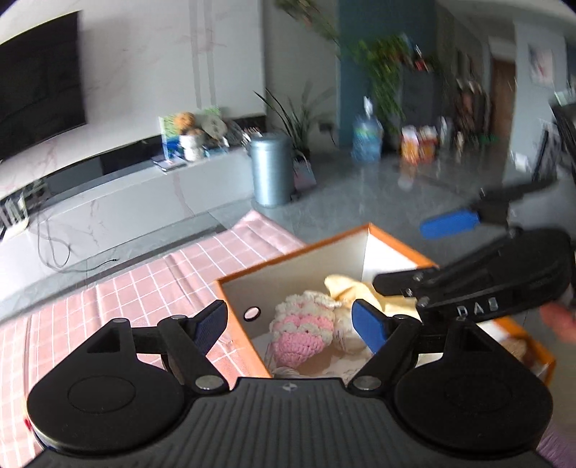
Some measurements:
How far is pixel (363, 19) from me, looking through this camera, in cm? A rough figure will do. 179 cm
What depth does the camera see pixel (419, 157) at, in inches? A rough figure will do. 90 in
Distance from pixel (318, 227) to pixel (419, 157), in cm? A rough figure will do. 162 cm
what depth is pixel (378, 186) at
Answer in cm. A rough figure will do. 180 cm
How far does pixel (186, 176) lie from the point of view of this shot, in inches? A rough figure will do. 54 in
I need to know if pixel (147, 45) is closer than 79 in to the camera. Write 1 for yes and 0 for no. 1
